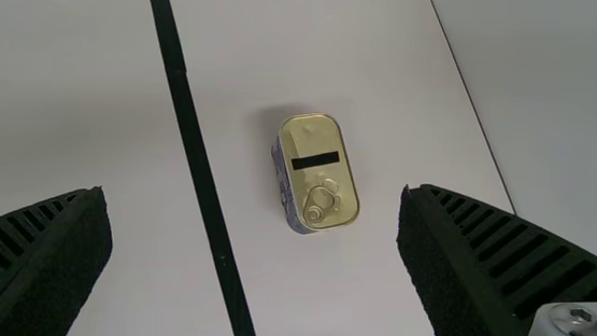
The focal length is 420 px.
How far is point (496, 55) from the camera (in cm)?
43.7
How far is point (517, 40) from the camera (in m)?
0.412
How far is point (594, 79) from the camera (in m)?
0.352
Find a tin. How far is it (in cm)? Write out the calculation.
Pixel: (318, 177)
Edges: (300, 114), (326, 228)
Apparent span = sqrt((326 - 300)^2 + (228 - 114)^2) = 117 px
Real span ≈ 10.1 cm
Depth = focal length * real span / apparent span = 420 * 10.1 / 117 = 36.3 cm
